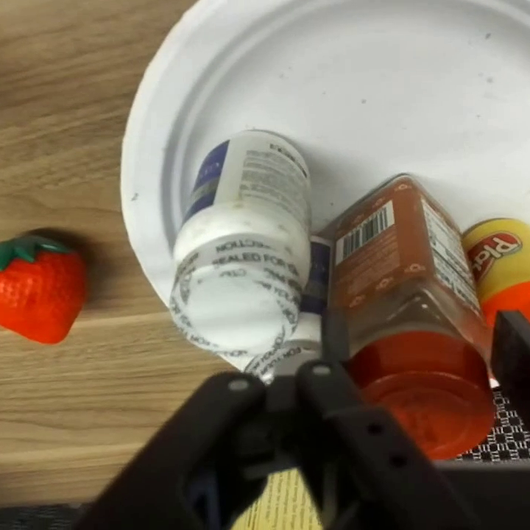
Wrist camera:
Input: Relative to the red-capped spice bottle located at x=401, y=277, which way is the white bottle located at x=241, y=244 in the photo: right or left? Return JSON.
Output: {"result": "left"}
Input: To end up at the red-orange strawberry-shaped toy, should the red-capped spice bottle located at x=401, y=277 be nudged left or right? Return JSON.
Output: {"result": "left"}
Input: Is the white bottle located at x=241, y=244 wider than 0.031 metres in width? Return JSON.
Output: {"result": true}
